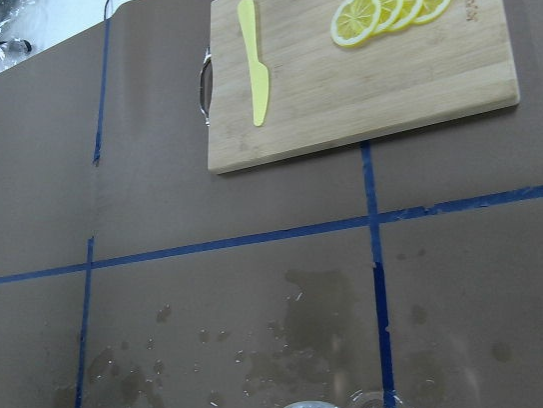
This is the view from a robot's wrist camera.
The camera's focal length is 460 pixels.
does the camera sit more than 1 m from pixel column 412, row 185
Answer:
No.
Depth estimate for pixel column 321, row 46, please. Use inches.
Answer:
20.0 in, roughly.
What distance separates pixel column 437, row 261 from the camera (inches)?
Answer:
16.1 in, roughly.
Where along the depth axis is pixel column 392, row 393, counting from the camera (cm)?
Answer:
Maybe 40.0 cm.
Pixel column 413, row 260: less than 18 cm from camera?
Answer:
No.
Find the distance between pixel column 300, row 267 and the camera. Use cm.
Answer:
Around 47.4 cm.
